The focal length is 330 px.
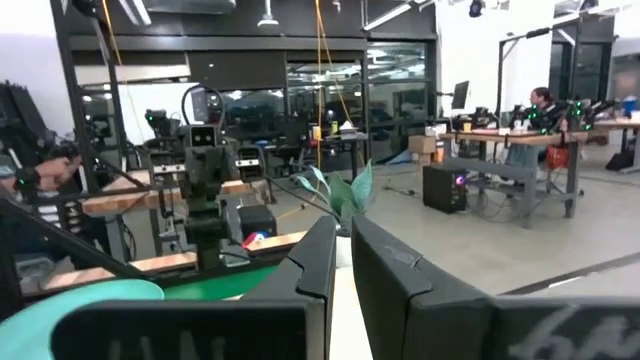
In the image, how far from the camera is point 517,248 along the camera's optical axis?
2300 millimetres

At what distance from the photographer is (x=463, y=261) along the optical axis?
214.4cm

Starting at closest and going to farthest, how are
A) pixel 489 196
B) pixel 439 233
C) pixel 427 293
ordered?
pixel 427 293, pixel 439 233, pixel 489 196

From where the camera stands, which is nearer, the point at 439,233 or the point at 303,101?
the point at 439,233

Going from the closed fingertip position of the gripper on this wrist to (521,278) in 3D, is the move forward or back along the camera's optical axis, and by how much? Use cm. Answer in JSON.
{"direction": "forward", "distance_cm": 186.0}

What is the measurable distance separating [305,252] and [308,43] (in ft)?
13.15

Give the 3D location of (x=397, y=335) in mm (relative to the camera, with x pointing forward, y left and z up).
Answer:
(66, -16, -32)

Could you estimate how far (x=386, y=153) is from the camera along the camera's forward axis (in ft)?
14.77

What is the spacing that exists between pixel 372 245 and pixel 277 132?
140.78 inches

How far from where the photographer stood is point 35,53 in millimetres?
1892

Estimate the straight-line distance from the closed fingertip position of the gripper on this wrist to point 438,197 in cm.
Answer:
321.6

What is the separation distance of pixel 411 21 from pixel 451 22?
0.57m

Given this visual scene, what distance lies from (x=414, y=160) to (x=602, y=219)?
208.9 centimetres

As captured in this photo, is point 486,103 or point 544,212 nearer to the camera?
point 544,212

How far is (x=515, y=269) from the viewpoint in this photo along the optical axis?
2.06 m

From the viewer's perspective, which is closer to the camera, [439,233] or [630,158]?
[439,233]

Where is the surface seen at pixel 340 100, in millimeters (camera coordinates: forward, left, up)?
(3993, -255, 974)

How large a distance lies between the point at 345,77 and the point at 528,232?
2585mm

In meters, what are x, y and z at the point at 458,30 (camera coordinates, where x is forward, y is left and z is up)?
(3.900, -1.680, 1.808)

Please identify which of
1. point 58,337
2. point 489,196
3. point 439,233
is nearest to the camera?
point 58,337

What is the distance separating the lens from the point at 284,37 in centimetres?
364.3

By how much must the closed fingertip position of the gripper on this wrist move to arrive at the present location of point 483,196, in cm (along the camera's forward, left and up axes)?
(308.8, -160.9, -14.7)

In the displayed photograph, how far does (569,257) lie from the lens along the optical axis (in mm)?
2173

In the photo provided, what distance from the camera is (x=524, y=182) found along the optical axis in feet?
8.96

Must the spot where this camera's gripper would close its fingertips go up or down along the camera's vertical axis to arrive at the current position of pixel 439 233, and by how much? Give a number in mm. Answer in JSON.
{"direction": "down", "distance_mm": 398}

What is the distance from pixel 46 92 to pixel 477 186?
348.4 centimetres

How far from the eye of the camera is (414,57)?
451.1 cm
